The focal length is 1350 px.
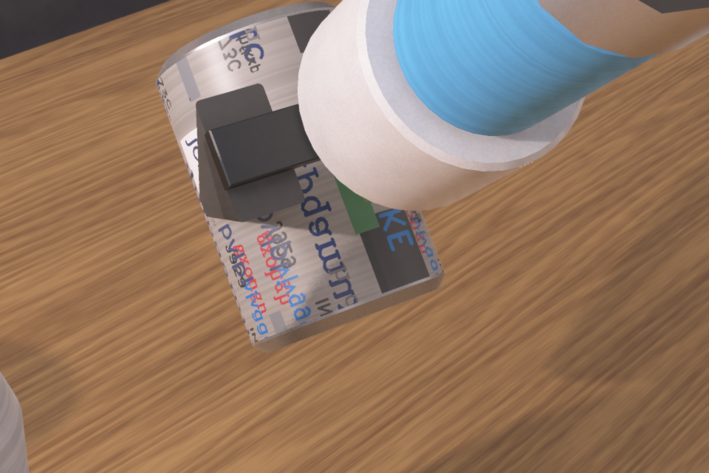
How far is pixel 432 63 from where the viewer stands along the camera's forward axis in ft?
1.069

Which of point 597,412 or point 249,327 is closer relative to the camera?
point 249,327

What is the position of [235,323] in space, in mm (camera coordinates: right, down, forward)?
(-57, 42, 653)

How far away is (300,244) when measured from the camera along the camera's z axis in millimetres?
455

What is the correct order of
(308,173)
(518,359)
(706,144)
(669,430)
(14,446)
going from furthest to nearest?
(706,144) → (518,359) → (669,430) → (308,173) → (14,446)

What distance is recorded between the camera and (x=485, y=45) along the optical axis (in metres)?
0.303

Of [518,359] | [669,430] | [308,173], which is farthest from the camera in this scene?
[518,359]

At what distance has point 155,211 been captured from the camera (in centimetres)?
74.1

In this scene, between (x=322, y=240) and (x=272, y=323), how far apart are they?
34mm

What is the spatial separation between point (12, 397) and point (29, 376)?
0.248 metres

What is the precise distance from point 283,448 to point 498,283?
16.9 centimetres

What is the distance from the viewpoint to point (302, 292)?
17.95 inches

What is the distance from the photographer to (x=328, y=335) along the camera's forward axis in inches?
25.47

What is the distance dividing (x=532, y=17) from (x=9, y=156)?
0.558 meters

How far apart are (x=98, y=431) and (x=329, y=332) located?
0.409ft

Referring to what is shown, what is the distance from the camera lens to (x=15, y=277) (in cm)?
68.0

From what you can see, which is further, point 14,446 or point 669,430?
point 669,430

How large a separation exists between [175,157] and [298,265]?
1.165ft

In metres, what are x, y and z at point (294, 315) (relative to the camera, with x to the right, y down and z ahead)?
(-0.020, 0.027, 0.458)

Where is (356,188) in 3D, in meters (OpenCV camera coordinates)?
(0.001, -0.014, 0.385)

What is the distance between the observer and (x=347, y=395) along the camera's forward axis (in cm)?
60.8

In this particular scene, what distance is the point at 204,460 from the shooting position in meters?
0.567

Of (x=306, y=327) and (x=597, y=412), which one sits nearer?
(x=306, y=327)
